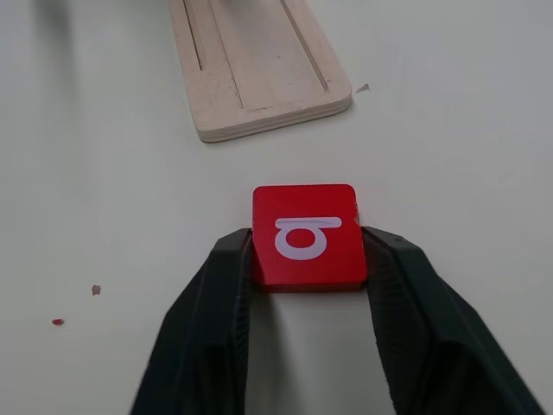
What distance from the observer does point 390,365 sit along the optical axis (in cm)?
7.4

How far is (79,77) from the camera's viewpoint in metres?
0.146

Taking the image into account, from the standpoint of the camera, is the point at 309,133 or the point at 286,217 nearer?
the point at 286,217

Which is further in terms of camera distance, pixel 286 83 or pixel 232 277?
pixel 286 83

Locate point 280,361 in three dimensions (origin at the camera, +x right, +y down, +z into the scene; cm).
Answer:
(0.2, 4.2, 9.3)

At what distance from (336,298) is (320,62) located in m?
0.097

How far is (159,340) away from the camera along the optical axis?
0.060m

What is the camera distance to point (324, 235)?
96 mm

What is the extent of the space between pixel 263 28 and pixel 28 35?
0.365ft

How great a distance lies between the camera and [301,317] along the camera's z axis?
3.91 inches

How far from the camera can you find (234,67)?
14.3 cm

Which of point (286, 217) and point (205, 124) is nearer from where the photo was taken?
point (286, 217)

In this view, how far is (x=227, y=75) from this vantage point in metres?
0.140

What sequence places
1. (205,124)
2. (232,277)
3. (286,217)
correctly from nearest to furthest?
1. (232,277)
2. (286,217)
3. (205,124)

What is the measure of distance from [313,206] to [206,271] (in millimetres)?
41

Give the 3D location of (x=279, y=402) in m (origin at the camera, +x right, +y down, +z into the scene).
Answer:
(0.002, 0.051, 0.088)

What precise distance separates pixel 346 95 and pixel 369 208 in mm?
48

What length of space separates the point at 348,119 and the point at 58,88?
122 mm

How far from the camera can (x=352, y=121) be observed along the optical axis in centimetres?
13.3

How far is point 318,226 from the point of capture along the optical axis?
97 mm

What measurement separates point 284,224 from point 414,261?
0.037 m

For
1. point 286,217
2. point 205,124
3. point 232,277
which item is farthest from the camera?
point 205,124

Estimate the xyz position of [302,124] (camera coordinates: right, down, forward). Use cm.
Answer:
(1.2, -3.2, 13.2)
